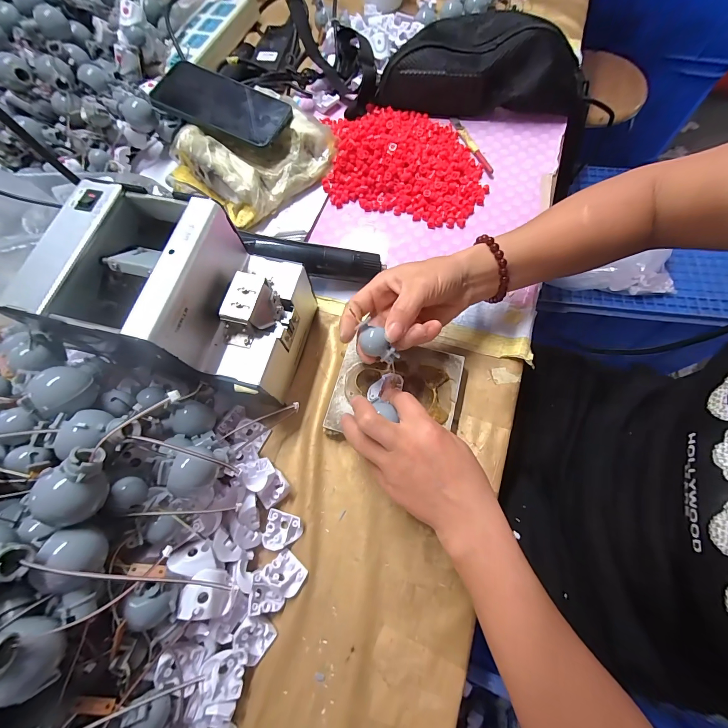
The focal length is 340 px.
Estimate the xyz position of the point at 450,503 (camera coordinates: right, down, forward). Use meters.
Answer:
(0.061, 0.098, 0.237)

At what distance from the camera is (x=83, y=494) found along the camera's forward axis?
0.203m

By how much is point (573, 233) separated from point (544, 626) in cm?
30.4

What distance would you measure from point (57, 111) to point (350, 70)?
1.408 feet

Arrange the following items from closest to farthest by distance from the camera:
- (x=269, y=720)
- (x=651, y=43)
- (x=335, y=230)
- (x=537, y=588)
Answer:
(x=537, y=588), (x=269, y=720), (x=335, y=230), (x=651, y=43)

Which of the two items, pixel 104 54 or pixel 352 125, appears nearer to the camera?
pixel 352 125

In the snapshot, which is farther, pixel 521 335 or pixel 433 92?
pixel 433 92

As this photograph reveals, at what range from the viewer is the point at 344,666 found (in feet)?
0.899

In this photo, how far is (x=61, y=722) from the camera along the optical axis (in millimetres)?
203

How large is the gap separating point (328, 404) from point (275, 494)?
9.6cm

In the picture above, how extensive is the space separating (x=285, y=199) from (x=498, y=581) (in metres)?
0.457

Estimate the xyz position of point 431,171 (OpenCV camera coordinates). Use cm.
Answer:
(8.7, -24.9, 43.4)

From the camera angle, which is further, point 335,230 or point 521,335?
point 335,230

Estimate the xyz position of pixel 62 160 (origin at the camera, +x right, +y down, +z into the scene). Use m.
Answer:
(-0.413, -0.279, 0.460)

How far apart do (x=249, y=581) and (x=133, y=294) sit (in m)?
0.274

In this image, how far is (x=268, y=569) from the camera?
0.284m

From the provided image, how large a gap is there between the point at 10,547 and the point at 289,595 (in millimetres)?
191

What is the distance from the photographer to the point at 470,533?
229 millimetres

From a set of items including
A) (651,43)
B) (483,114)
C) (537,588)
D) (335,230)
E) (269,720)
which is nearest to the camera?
(537,588)

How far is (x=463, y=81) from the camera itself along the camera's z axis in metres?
0.452

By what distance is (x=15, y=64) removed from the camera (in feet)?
1.436

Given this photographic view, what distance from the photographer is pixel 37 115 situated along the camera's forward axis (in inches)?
18.48

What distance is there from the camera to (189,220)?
258 mm
